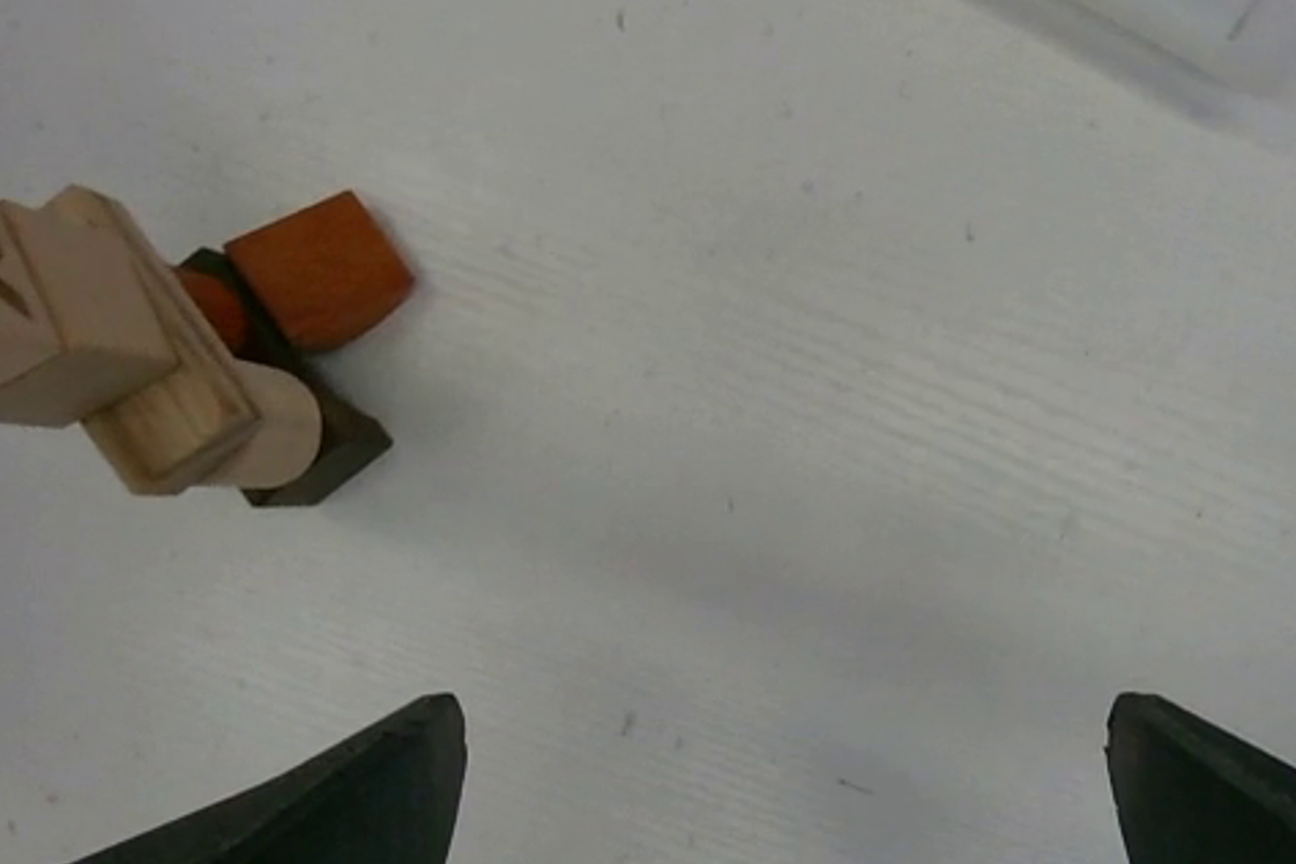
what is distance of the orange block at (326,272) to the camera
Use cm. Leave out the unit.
27.1
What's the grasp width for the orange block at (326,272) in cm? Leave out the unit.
3.5
